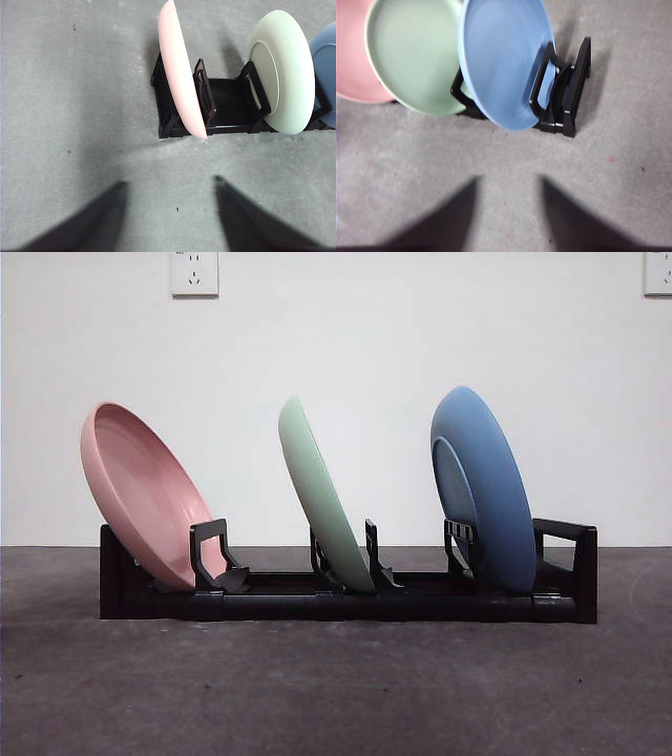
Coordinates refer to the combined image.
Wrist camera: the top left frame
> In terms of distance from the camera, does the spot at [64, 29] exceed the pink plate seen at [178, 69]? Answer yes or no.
Yes.
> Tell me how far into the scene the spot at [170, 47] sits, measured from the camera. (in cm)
Around 27.0 centimeters.
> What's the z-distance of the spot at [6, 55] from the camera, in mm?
Around 392 millimeters.
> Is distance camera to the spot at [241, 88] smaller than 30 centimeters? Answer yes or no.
No.
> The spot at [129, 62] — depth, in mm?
Around 451 millimeters.
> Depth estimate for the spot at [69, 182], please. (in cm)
Around 33.1 centimeters.
